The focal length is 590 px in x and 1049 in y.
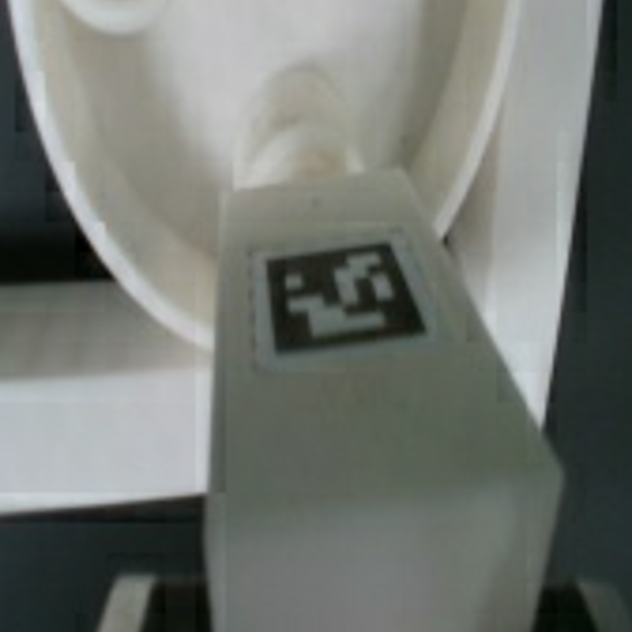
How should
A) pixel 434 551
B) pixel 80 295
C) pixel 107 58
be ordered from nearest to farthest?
pixel 434 551, pixel 107 58, pixel 80 295

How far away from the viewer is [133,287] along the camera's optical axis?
0.435ft

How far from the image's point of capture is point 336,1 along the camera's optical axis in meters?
0.142

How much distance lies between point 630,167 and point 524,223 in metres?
0.055

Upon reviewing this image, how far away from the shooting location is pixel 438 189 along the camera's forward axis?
138 millimetres

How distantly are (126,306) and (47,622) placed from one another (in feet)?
0.235

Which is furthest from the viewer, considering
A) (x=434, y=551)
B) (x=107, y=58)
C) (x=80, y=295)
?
(x=80, y=295)

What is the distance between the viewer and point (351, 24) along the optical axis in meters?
0.143

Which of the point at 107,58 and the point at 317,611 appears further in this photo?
the point at 107,58

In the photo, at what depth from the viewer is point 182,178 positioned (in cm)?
14.8

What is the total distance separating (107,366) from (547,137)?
0.107 m

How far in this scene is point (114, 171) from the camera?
0.451 feet

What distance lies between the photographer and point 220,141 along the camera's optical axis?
147mm

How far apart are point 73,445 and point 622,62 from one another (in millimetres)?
155

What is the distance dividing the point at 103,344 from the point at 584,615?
0.374ft

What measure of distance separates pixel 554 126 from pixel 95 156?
10.3cm

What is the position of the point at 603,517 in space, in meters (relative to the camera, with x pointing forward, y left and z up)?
(0.206, -0.100, -0.039)

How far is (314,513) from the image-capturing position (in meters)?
0.064

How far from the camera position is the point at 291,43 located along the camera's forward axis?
143 mm

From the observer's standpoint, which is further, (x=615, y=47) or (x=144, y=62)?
(x=615, y=47)

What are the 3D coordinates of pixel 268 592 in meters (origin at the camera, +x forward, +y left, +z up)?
(0.066, 0.005, -0.017)

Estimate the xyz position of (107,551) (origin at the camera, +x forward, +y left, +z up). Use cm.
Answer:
(18.4, 6.4, -4.1)
